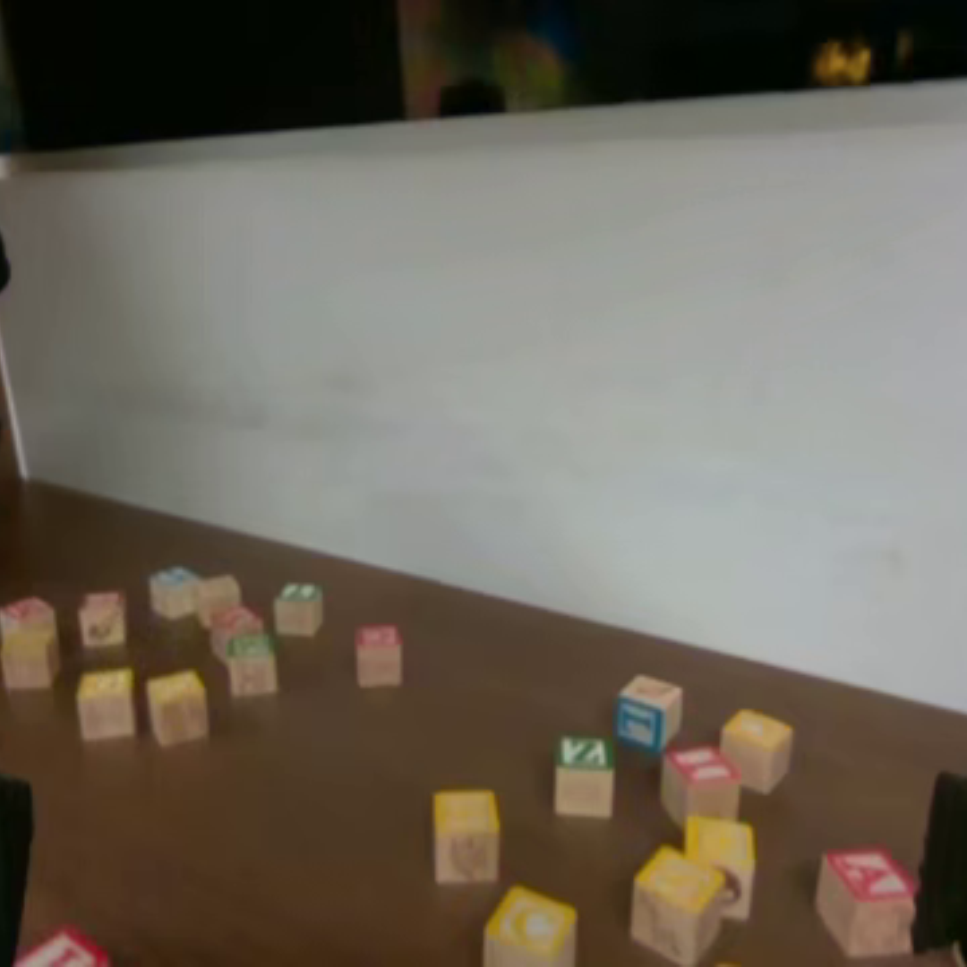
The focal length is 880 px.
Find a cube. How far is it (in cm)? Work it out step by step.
Location: (468, 815)
Edge pixels: (466, 791), (466, 882)
Apparent size = 882 − 791 = 91 px
Physical size ≈ 4.3 cm
Depth = focal length × physical size ÷ apparent size = 880 × 4.3 ÷ 91 = 41.6 cm
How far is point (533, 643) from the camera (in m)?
0.685
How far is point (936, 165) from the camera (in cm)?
51.2
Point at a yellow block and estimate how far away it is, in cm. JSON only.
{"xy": [683, 882], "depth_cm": 38.4}
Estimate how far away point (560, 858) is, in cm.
44.6
